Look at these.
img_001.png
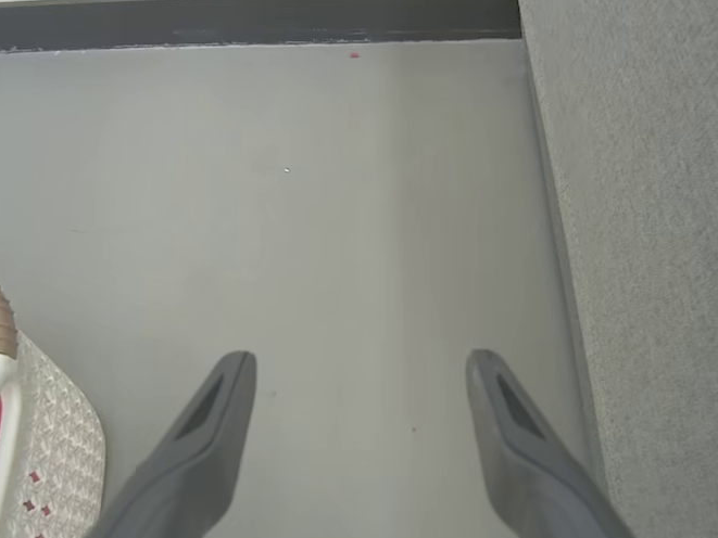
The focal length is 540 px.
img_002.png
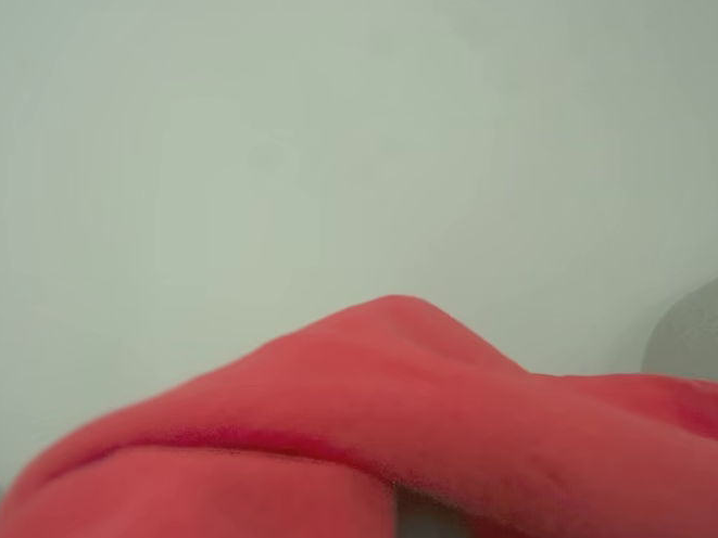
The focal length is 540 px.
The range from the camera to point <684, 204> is 49.8 cm.
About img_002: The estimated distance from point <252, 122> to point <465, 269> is 25.8 cm.
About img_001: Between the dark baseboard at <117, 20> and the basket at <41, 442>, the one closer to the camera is the basket.
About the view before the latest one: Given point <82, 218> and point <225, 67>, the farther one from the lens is point <225, 67>.
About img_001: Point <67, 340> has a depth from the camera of 38.3 cm.
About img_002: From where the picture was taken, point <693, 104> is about 47.3 cm away.
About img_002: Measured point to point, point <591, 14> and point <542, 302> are 26.4 cm apart.
